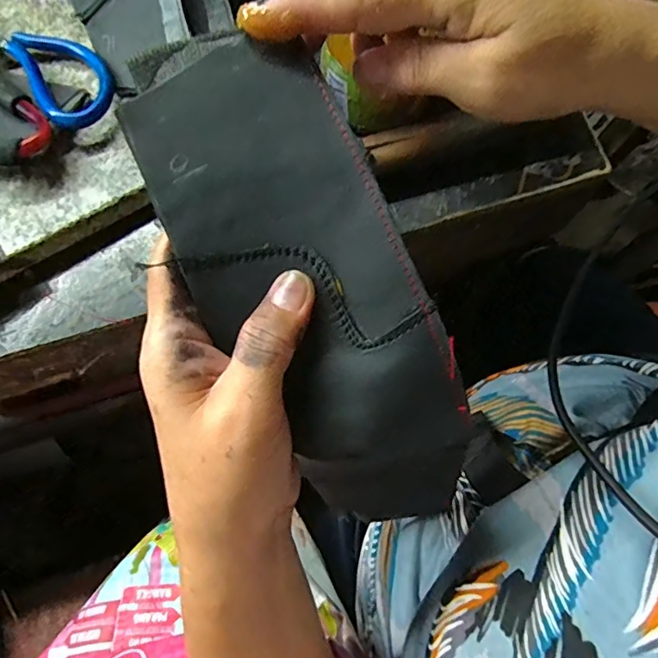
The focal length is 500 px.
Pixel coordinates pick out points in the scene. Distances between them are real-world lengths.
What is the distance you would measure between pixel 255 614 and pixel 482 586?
0.106 meters

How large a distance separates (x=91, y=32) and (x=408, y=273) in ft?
1.039

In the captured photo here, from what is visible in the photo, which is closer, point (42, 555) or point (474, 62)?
point (474, 62)

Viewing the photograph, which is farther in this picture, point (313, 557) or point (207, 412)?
point (313, 557)

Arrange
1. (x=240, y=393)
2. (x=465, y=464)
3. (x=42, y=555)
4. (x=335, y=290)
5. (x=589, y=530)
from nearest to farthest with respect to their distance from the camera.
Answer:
(x=240, y=393) < (x=335, y=290) < (x=589, y=530) < (x=465, y=464) < (x=42, y=555)

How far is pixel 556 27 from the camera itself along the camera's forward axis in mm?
179

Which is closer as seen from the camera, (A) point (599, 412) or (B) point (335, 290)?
(B) point (335, 290)

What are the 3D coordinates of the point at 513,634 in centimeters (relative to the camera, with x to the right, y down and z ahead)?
(7.9, 13.0, 21.3)

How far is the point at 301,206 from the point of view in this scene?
19.2 cm

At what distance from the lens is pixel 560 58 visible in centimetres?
18.4

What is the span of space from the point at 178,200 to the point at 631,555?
0.240m

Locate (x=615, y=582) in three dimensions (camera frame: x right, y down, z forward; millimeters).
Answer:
(122, 108, 213)

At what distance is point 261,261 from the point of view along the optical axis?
0.629 feet

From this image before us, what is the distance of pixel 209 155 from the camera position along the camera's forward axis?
0.616 ft

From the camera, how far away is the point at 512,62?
18.3cm

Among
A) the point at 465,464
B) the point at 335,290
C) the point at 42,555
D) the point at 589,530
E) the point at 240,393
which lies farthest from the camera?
the point at 42,555

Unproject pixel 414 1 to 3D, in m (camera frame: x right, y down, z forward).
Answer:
(0.031, -0.119, 0.181)

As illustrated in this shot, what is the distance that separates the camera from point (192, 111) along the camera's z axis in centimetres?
18.8

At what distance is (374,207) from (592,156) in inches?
8.85

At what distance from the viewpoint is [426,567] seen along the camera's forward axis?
32.8 cm

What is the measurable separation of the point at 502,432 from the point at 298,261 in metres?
0.213

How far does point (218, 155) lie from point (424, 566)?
283 millimetres

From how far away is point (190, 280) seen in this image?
18.6 cm
